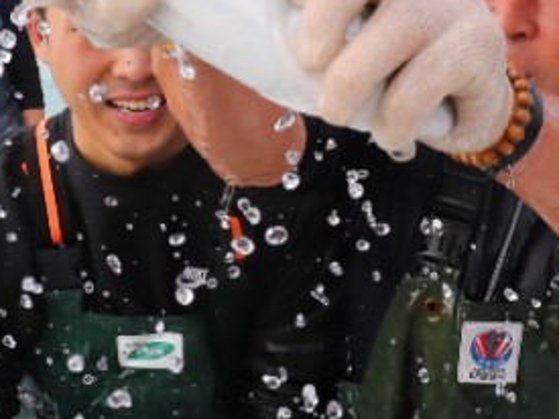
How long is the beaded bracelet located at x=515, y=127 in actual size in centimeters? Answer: 7.7 centimetres
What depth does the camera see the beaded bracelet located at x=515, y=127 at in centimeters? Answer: 116.0 centimetres
